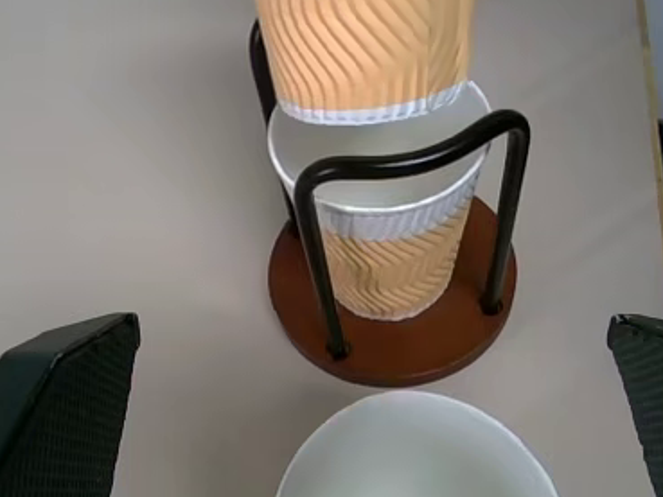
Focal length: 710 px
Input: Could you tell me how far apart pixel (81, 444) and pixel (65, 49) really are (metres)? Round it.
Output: 0.39
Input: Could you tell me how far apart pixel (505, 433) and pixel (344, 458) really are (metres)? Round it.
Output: 0.05
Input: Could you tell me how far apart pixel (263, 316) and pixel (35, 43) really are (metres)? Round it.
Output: 0.25
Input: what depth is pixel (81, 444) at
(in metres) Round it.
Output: 0.08
